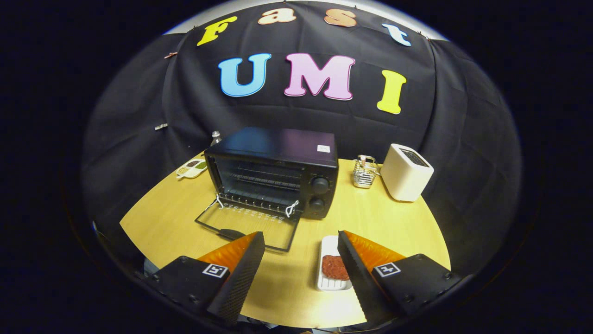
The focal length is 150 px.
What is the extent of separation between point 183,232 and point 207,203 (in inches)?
5.60

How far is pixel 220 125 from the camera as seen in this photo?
758 millimetres

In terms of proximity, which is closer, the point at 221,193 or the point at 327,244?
the point at 327,244

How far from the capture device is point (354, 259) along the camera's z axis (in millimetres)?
87

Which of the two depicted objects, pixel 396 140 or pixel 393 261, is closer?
pixel 393 261

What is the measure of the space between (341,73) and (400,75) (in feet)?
1.221

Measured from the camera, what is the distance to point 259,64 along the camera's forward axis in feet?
1.882

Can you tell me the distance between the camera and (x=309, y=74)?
1.997 feet

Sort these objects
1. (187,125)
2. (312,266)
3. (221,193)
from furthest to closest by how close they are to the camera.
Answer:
(187,125)
(221,193)
(312,266)

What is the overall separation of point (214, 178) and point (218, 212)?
112mm

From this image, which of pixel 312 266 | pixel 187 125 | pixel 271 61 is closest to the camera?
pixel 312 266

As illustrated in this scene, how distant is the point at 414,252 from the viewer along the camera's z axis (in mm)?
260

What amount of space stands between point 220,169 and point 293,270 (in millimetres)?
349

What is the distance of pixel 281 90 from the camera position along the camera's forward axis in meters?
0.666

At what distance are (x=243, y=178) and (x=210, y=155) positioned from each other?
16.3cm

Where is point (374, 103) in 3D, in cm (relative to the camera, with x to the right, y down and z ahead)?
(39.4, -42.7, 66.4)

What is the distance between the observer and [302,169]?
305mm

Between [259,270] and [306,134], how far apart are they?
1.425ft

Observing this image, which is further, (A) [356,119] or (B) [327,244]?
(A) [356,119]

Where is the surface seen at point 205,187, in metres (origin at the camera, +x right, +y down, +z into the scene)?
(-0.351, 0.061, 0.478)

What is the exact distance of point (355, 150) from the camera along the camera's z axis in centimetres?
81.9

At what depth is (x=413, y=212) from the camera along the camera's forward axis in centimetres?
39.9

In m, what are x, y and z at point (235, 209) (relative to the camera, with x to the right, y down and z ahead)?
(-0.189, 0.120, 0.398)
